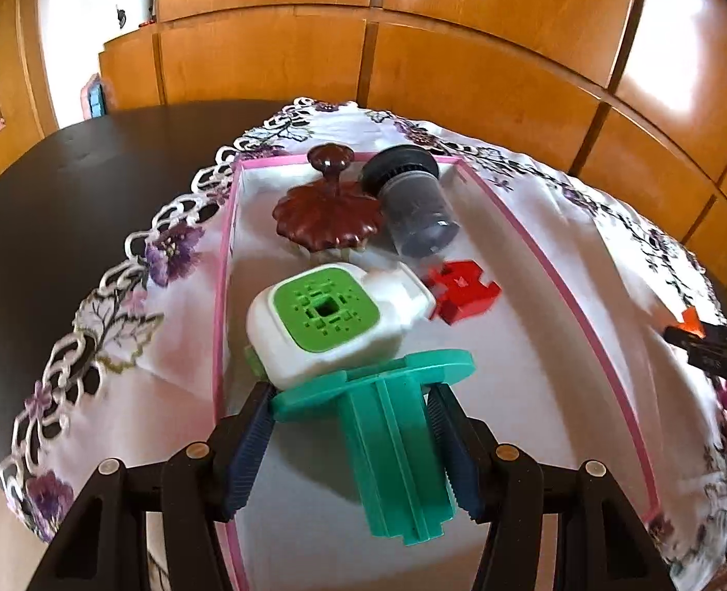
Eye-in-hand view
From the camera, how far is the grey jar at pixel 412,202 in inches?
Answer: about 7.0 inches
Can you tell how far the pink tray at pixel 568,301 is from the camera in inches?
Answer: about 6.3 inches
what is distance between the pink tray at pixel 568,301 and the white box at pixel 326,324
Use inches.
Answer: about 5.6 inches
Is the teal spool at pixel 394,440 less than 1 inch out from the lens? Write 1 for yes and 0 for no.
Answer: 0
